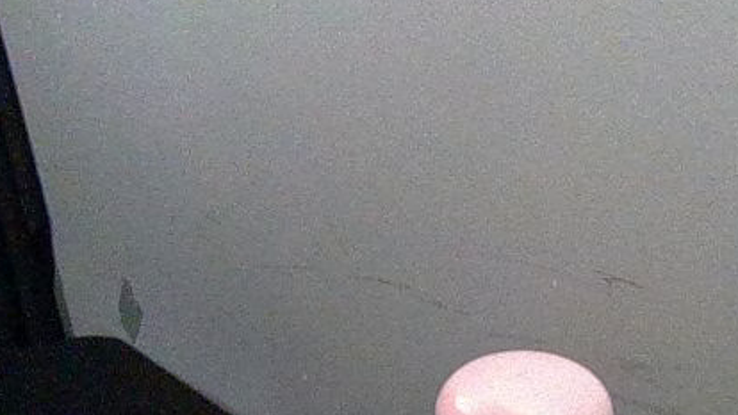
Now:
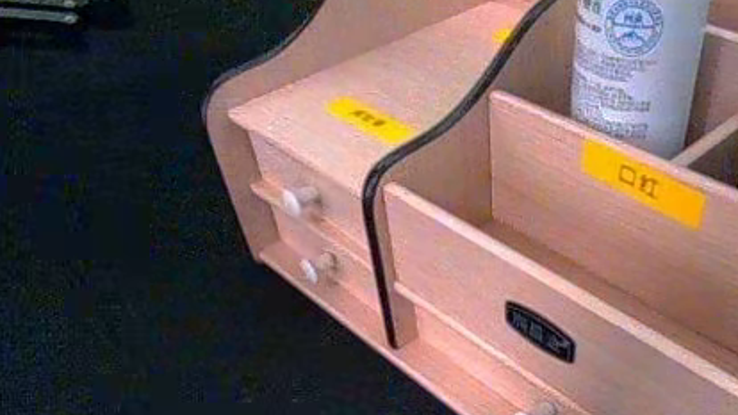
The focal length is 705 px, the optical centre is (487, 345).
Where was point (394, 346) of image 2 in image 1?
out of view
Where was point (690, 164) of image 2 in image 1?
out of view
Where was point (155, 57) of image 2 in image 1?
out of view
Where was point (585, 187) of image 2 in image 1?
out of view
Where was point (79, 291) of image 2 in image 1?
out of view
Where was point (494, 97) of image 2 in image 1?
out of view
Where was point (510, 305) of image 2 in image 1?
out of view
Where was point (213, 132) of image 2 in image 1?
out of view
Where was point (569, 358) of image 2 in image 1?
out of view
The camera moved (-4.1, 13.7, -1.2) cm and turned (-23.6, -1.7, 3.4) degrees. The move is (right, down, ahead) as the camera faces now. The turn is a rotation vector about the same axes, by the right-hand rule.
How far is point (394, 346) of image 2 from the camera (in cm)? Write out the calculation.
In image 1: out of view, so can't triangulate
Estimated depth ~ 31.3 cm
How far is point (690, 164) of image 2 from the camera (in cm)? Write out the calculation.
In image 1: out of view, so can't triangulate
Estimated depth ~ 24.4 cm
